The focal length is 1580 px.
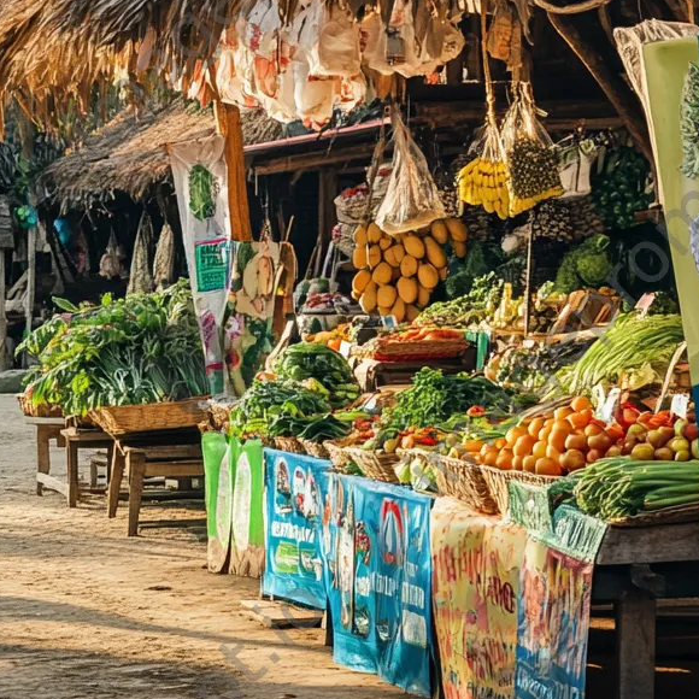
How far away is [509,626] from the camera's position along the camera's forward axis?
16.7ft

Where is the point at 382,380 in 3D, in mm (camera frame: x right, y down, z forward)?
(173, 160, 8308)

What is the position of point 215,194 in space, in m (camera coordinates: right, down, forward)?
(-0.77, -0.89, 9.07)

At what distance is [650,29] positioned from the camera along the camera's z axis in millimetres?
4979

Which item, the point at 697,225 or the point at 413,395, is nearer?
the point at 697,225

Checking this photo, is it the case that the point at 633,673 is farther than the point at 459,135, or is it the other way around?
the point at 459,135

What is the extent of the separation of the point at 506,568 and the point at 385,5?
1.96 metres

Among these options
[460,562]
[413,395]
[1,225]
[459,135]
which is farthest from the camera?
[1,225]

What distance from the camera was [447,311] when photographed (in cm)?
986

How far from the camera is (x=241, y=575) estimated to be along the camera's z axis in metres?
8.16

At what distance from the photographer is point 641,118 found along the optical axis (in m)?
8.06

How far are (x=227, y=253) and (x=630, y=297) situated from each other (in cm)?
268

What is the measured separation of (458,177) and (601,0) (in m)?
3.10

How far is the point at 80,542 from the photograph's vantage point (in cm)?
912

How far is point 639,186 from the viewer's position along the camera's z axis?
9.86 meters

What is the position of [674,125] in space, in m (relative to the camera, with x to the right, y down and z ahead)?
(0.93, -0.64, 4.51)

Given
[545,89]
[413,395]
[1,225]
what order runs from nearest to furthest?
[413,395]
[545,89]
[1,225]

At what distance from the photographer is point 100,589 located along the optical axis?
7.80m

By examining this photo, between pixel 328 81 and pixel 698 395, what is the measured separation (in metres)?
3.76

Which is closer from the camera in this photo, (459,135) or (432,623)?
(432,623)

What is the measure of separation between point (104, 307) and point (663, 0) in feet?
13.7

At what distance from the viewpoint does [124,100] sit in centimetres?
906

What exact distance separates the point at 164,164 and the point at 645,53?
12.5 metres
